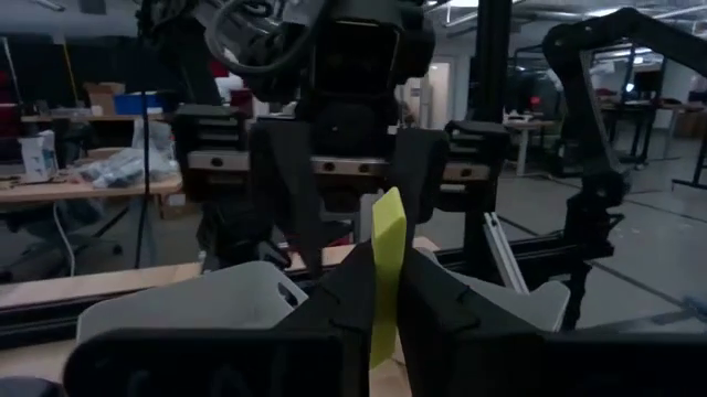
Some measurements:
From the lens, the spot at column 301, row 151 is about 17 cm away.
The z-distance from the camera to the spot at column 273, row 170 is 18 cm.
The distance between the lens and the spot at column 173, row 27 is 43 cm.
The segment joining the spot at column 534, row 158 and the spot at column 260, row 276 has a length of 542 cm.
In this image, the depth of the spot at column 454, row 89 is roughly 481 cm.
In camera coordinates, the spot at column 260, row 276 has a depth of 44 cm.
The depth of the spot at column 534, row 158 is 510 cm.
